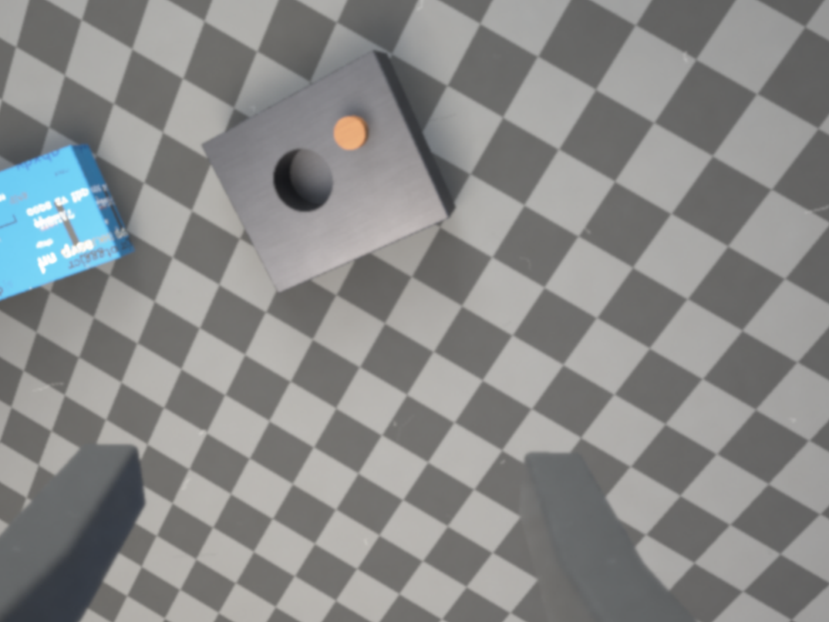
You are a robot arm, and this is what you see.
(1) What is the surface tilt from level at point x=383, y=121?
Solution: 0 degrees
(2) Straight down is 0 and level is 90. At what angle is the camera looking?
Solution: 20 degrees
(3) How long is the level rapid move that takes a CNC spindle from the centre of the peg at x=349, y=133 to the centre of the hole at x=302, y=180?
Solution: 3 cm
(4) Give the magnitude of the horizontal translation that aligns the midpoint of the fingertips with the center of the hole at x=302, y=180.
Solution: 6 cm
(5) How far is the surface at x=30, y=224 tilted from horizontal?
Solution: 10 degrees
